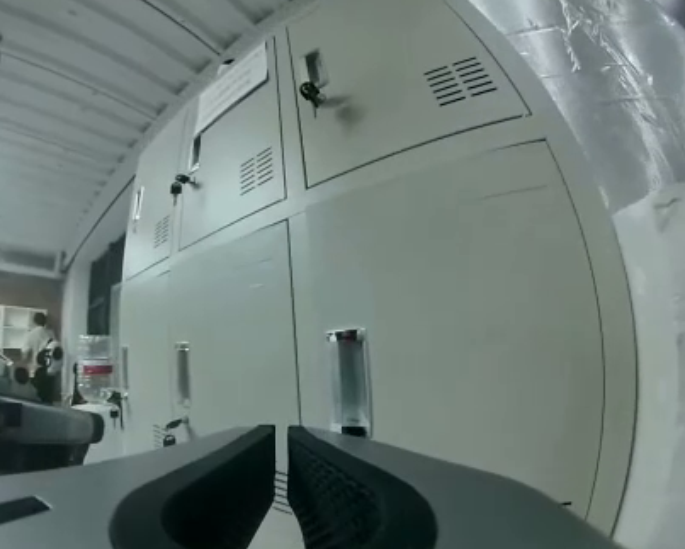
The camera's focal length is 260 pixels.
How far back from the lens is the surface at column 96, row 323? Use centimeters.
246.4 cm
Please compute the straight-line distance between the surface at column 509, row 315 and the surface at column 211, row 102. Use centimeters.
65.5 cm
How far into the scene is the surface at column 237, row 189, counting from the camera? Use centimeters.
37.6 cm
